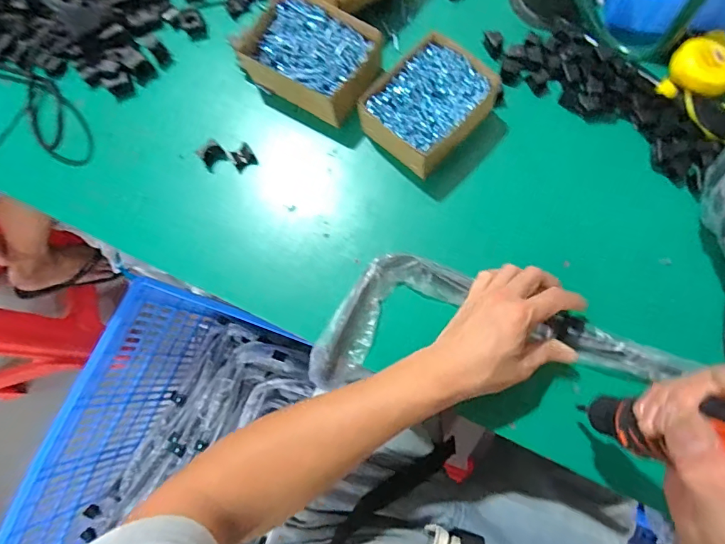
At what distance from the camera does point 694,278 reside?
40.8 cm

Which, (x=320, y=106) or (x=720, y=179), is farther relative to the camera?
(x=320, y=106)

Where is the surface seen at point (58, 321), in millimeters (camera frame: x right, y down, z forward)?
(-798, 132, 1202)

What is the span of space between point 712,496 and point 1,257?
1332 mm

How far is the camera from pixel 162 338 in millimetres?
990

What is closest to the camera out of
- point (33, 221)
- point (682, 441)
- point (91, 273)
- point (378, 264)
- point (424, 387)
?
point (682, 441)

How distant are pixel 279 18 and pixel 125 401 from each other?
86.1cm

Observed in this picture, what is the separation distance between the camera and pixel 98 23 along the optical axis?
53.3 cm

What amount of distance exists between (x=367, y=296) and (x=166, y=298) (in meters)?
0.652

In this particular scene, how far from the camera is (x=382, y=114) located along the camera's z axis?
44.8cm

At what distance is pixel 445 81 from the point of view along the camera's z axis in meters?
0.455

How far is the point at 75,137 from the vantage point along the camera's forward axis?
1.718 feet

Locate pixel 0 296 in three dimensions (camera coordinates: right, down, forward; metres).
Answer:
(-1.099, 0.077, 1.407)

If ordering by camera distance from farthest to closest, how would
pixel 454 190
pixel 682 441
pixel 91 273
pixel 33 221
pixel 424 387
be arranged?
pixel 91 273 → pixel 33 221 → pixel 454 190 → pixel 424 387 → pixel 682 441

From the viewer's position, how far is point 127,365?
0.928m

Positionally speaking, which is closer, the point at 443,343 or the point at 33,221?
the point at 443,343

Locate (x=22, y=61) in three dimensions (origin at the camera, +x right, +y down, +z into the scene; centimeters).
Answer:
(-39.8, -25.0, 54.0)

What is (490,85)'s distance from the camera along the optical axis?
44.3 centimetres

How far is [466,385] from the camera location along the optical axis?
347mm

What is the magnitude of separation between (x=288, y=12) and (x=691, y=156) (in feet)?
1.579

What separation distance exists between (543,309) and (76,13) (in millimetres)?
632

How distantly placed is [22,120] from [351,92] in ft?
1.308

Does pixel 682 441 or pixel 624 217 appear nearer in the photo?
pixel 682 441
